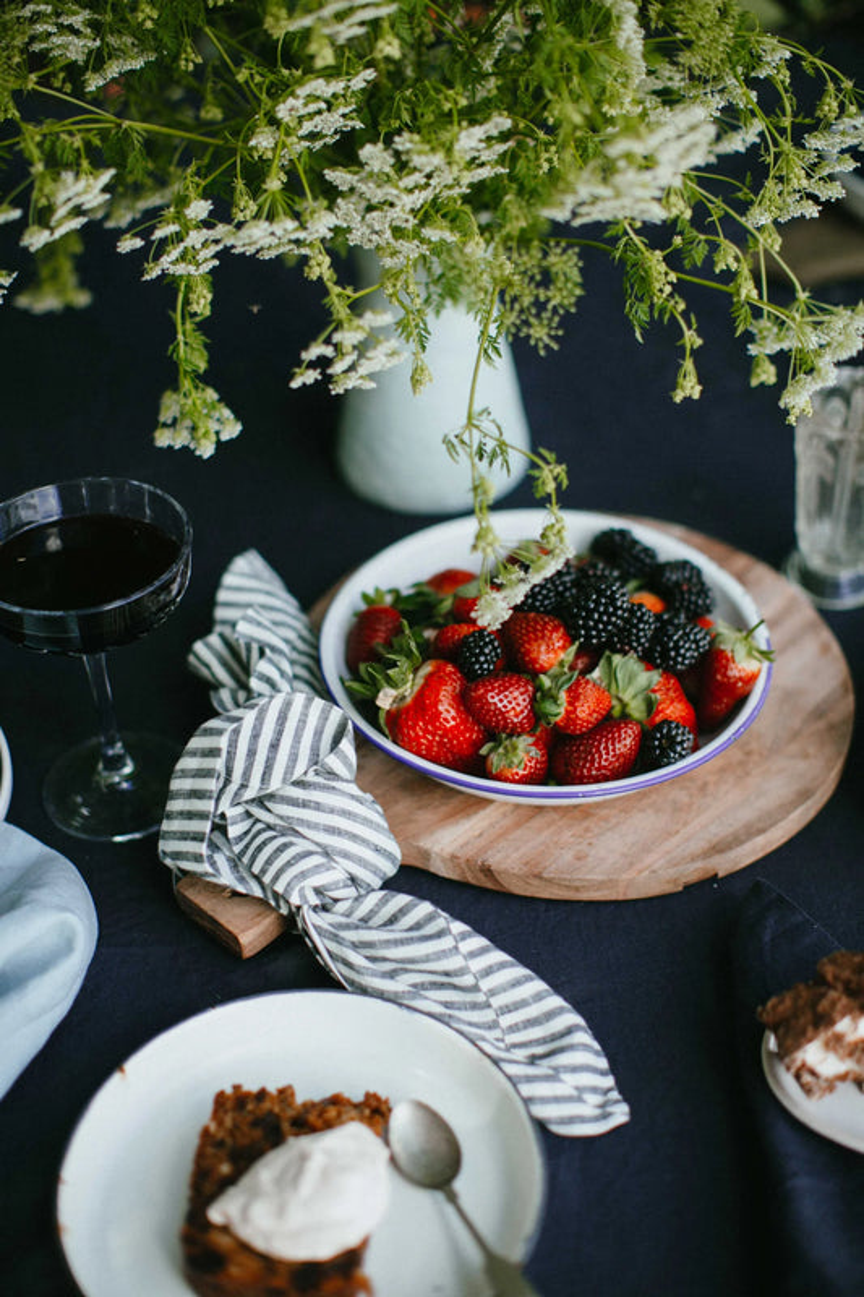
In this picture, how far from the camera is the white ceramic vase near column 422, row 423?
1: 72 in
2: 24 in
3: 41 in
3
Would a ruler show the white ceramic vase near column 422, row 423 as wider than 10 in?
1: No
2: Yes
1
1 in of clearance, enough for the strawberry near column 433, row 717?
1: Yes
2: No
2
The pile of berries near column 556, row 667 — real length?
1: 9 in
2: 5 in
1
Estimate the distance that separates the strawberry near column 433, row 717 and the pile of berries near column 556, row 667.
1: 4 in
2: 2 in
3: 1 in
4: 3 in
4
